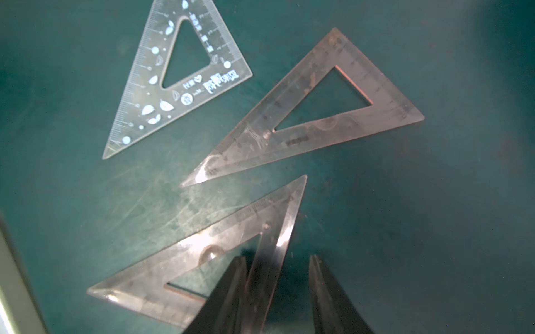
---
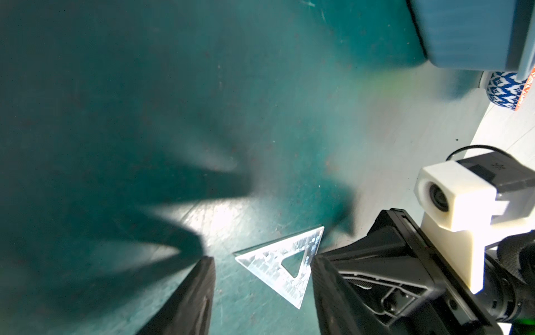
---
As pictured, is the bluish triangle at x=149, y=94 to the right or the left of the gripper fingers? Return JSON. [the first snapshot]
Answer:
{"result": "left"}
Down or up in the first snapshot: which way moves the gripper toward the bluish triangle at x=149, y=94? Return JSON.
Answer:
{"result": "up"}
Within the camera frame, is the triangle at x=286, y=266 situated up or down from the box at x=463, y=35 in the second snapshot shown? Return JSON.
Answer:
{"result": "down"}
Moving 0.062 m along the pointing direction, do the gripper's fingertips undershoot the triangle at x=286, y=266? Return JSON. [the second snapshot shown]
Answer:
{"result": false}
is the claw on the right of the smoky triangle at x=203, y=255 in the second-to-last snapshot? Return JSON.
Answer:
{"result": true}
